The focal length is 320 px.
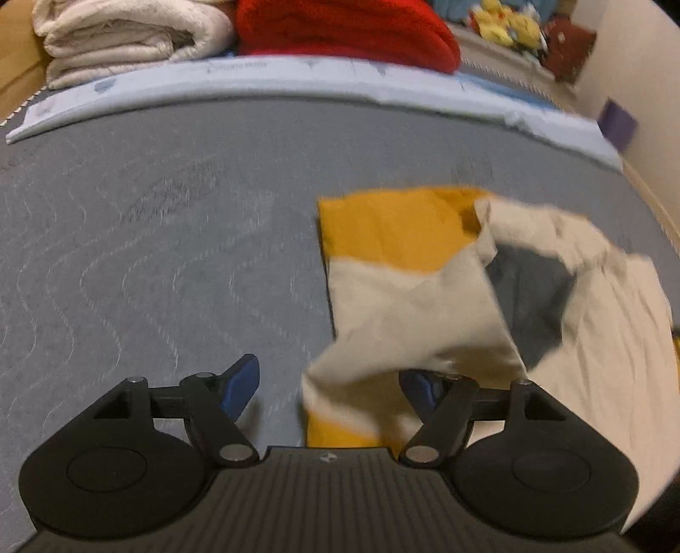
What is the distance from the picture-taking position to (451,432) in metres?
0.068

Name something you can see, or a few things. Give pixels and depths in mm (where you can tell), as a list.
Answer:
- grey quilted mattress (169, 238): 298 mm
- cream-and-yellow garment (395, 297)
- pale blue sheet (297, 78): 537 mm
- red blanket (344, 30): 571 mm

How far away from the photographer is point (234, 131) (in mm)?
430

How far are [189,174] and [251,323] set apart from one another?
9.03 inches

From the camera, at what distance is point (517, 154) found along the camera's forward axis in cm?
55.8

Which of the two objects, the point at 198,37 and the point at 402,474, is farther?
the point at 198,37

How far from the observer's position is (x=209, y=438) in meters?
0.065

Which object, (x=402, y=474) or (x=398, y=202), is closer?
(x=402, y=474)

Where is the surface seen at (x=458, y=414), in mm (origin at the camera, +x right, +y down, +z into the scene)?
(35, 36, 77)

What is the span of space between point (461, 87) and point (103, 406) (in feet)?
3.052

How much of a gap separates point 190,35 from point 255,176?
516 mm

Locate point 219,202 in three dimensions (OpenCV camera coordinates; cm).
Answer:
(-12.7, -9.3, 33.6)

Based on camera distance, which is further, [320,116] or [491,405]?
[320,116]

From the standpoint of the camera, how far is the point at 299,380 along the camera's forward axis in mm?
240

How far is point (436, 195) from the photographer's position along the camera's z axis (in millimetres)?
372

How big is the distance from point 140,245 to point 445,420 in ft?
1.065

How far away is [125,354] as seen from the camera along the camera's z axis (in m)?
0.225

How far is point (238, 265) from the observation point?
292 mm
